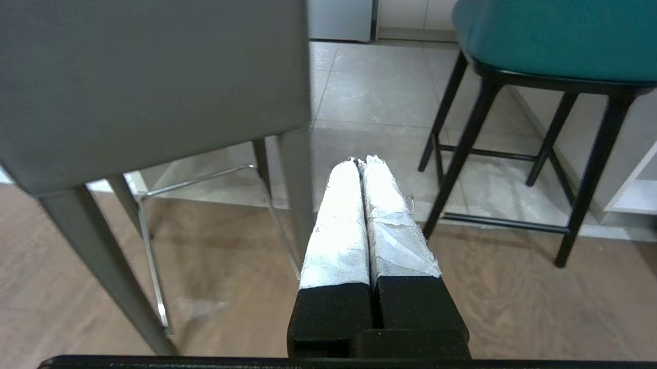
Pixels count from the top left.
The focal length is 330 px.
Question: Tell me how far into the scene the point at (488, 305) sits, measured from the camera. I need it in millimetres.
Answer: 846 mm

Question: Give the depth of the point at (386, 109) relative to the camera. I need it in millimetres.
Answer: 1615 mm

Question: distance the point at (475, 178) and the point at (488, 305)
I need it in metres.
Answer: 0.52 m

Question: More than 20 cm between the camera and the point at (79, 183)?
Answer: yes

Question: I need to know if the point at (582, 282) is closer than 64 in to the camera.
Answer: yes

